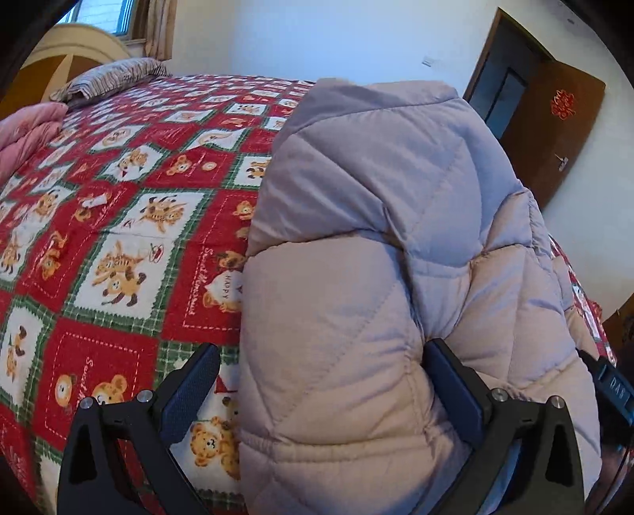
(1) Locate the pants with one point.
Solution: Not in frame
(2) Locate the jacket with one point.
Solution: (377, 198)
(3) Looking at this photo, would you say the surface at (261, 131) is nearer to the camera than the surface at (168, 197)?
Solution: No
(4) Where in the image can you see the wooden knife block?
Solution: No wooden knife block in this image
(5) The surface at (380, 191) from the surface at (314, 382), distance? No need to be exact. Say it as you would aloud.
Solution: Seventy-seven millimetres
